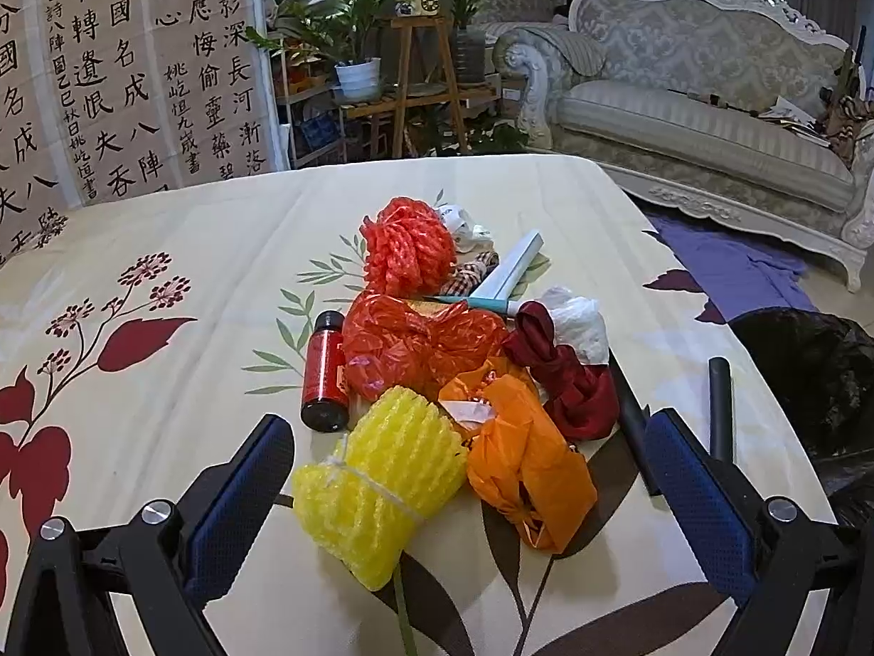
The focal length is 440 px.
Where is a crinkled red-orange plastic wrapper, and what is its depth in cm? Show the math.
Pixel: (392, 345)
Endpoints: (343, 343), (487, 358)
Size in the image = sqrt((487 - 343)^2 + (358 - 343)^2) = 145 px
Real size ≈ 6.8 cm
Distance from the camera = focal length * real size / size in the image = 440 * 6.8 / 145 = 20.6 cm
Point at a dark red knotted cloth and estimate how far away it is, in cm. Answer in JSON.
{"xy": [582, 405], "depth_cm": 18.3}
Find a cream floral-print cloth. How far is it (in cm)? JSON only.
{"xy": [124, 354], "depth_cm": 23.1}
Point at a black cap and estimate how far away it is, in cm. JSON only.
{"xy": [329, 319], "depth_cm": 23.6}
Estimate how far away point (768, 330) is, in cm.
36.8
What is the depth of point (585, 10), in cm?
196.7
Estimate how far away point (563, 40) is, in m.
1.659
